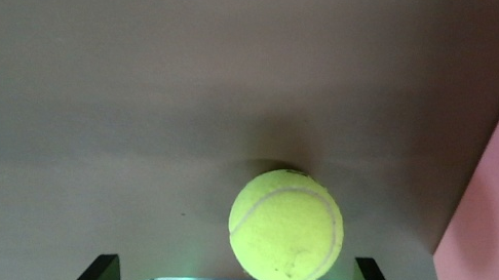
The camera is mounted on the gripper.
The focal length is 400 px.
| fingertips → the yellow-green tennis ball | 0.063 m |
